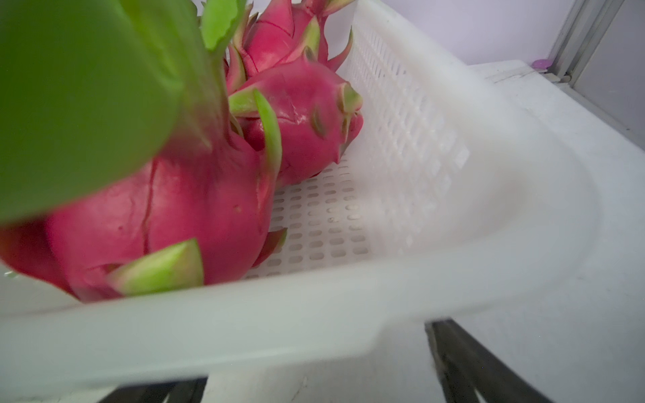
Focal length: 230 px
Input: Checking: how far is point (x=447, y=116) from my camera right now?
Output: about 9.5 centimeters
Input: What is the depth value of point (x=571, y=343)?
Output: about 11.6 centimeters
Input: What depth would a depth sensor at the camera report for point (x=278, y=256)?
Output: about 16.9 centimeters
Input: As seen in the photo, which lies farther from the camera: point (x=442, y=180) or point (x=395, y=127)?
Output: point (x=395, y=127)
